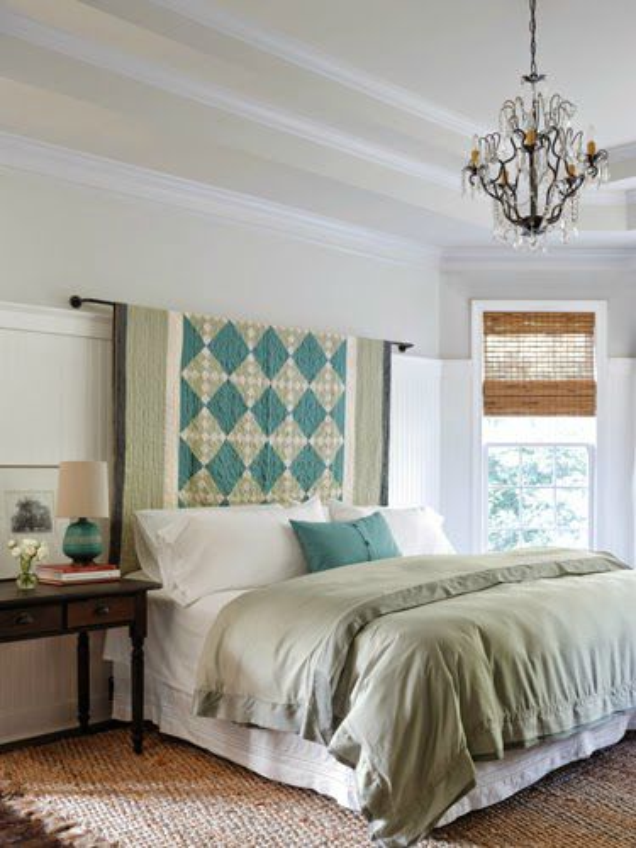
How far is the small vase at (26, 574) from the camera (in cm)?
388.3
